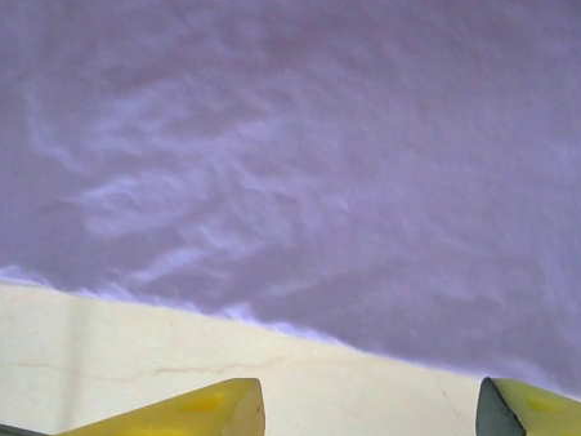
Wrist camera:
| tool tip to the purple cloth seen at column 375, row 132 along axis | 15.6 centimetres. |
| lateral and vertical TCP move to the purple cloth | Right: 0.1 centimetres / up: 0.5 centimetres. |
